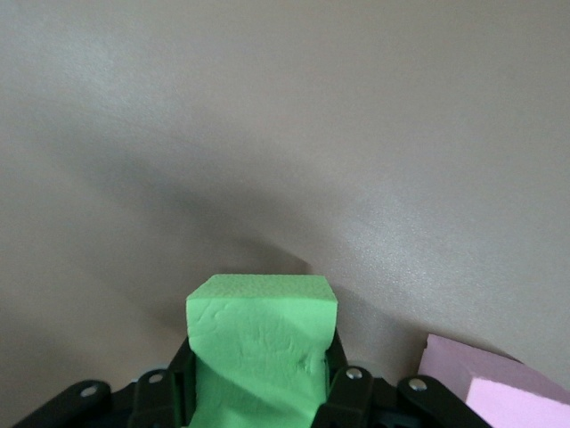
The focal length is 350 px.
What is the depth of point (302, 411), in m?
0.132
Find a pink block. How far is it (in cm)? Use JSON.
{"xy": [509, 394], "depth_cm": 14.7}
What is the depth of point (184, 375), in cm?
12.0
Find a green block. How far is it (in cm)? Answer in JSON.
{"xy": [262, 329], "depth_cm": 13.2}
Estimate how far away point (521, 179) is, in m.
0.203
